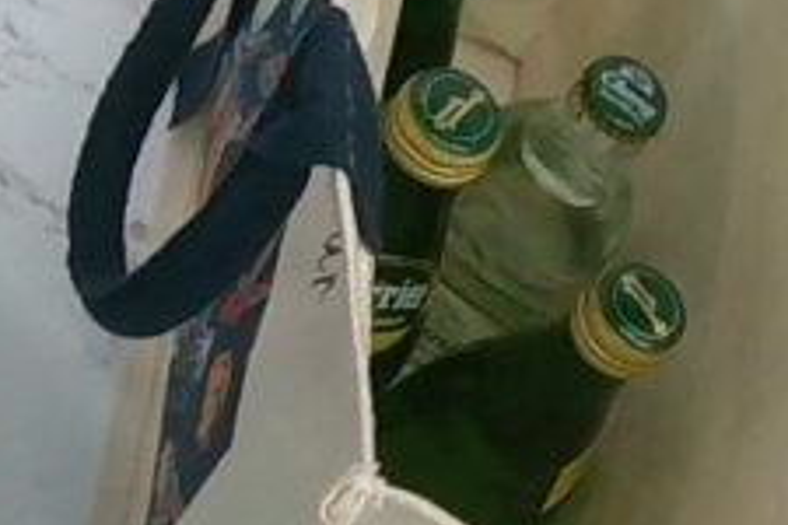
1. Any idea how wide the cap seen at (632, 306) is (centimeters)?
Probably around 2.9cm.
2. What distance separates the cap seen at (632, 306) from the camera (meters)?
The depth is 0.347m.
